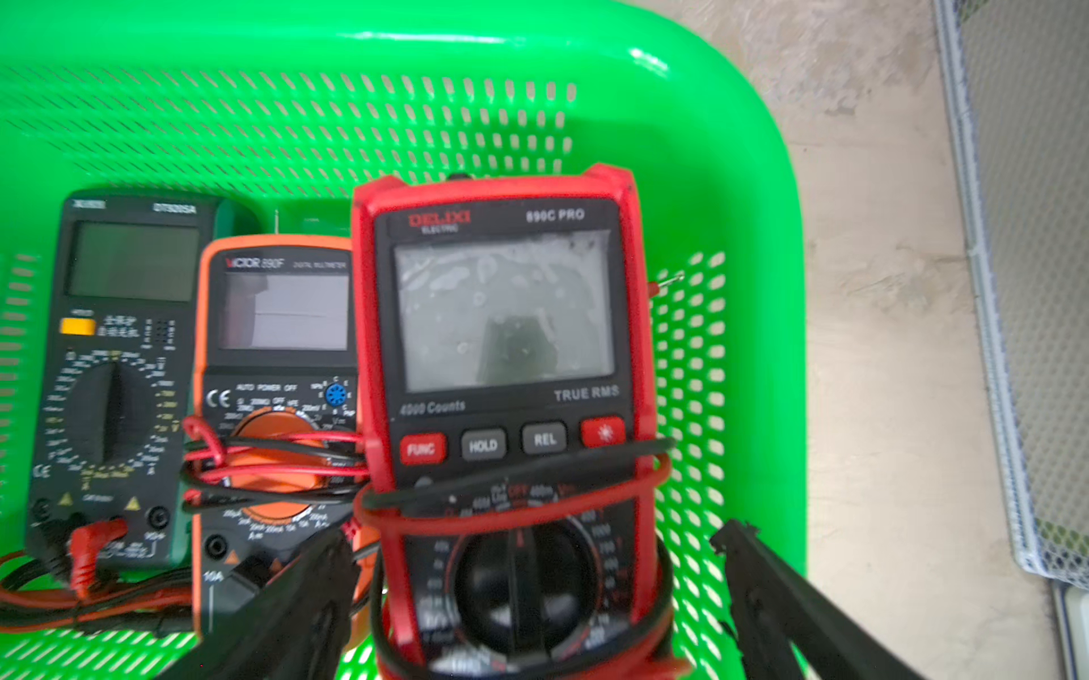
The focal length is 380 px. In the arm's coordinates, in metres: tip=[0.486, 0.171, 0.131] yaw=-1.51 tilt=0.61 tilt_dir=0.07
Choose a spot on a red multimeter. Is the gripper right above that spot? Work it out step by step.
Red multimeter: at (506, 329)
Spot straight below the gripper: (540, 551)
Offset right in the picture ≈ -0.009 m
Offset up in the picture ≈ 0.053 m
Picture right, in the arm's axes = (cos(yaw), sin(yaw)) = (cos(-1.51), sin(-1.51)) = (0.061, -0.998)
Picture up, in the arm's axes = (-sin(yaw), cos(yaw)) = (0.998, 0.061)
Move = offset right × picture right + offset up × picture up = -0.009 × (0.061, -0.998) + 0.053 × (0.998, 0.061) = (0.052, 0.012) m
Target = tip + move = (0.486, 0.171) + (0.052, 0.012) = (0.538, 0.183) m
Length of the move = √(0.052² + 0.012²) = 0.053 m
Lined up (within 0.02 m)? 0.053 ≥ 0.02, so no
